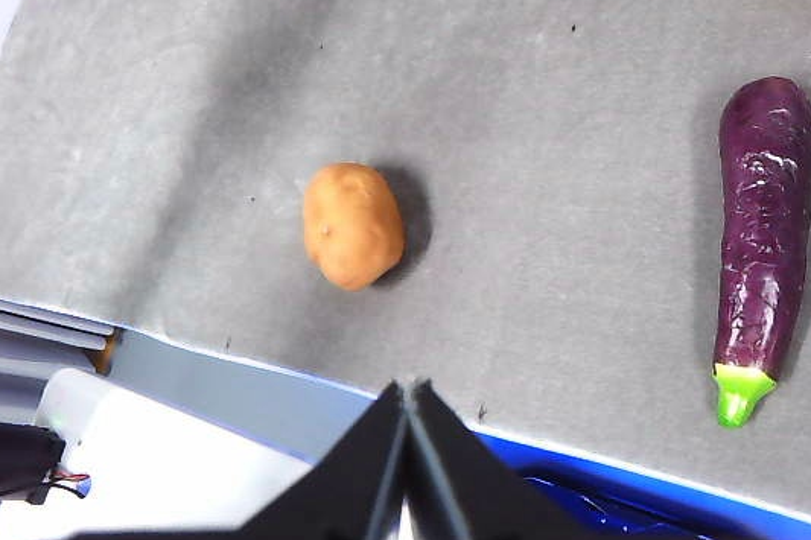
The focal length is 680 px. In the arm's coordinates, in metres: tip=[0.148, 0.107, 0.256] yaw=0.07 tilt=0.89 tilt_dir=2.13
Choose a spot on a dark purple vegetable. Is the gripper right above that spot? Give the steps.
Dark purple vegetable: pixel (769, 127)
Spot straight below the gripper: (666, 491)
Gap right in the image: about 0.074 m
Gap up in the image: about 0.155 m
Image right, in the arm's axes = (cos(yaw), sin(yaw)) = (cos(0.07), sin(0.07)) = (0.998, 0.070)
Image up, in the arm's axes = (-sin(yaw), cos(yaw)) = (-0.070, 0.998)
Move = gap right * image right + gap up * image up = 0.074 * (0.998, 0.070) + 0.155 * (-0.070, 0.998) = (0.063, 0.160) m
New position = tip + move = (0.148, 0.107) + (0.063, 0.160) = (0.211, 0.267) m
Length of the move = sqrt(0.063^2 + 0.160^2) = 0.172 m
Lined up (within 0.02 m)? 0.172 >= 0.02, so no
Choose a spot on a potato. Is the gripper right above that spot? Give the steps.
Potato: pixel (352, 218)
Spot straight below the gripper: (666, 491)
Gap right in the image: about -0.155 m
Gap up in the image: about 0.160 m
Image right, in the arm's axes = (cos(yaw), sin(yaw)) = (cos(0.07), sin(0.07)) = (0.998, 0.070)
Image up, in the arm's axes = (-sin(yaw), cos(yaw)) = (-0.070, 0.998)
Move = gap right * image right + gap up * image up = -0.155 * (0.998, 0.070) + 0.160 * (-0.070, 0.998) = (-0.166, 0.149) m
New position = tip + move = (0.148, 0.107) + (-0.166, 0.149) = (-0.018, 0.256) m
Length of the move = sqrt((-0.166)^2 + 0.149^2) = 0.223 m
Lined up (within 0.02 m)? 0.223 >= 0.02, so no
